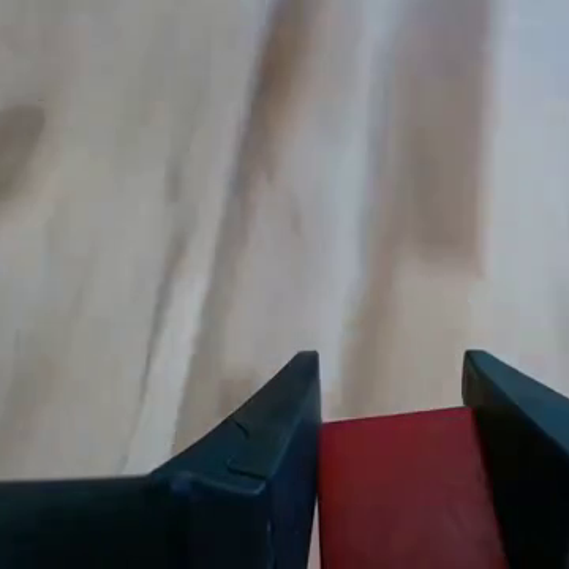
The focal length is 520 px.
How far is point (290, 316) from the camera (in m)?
0.155
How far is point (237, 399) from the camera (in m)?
0.146
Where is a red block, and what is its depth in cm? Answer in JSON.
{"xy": [392, 484], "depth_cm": 7.9}
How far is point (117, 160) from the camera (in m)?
0.155
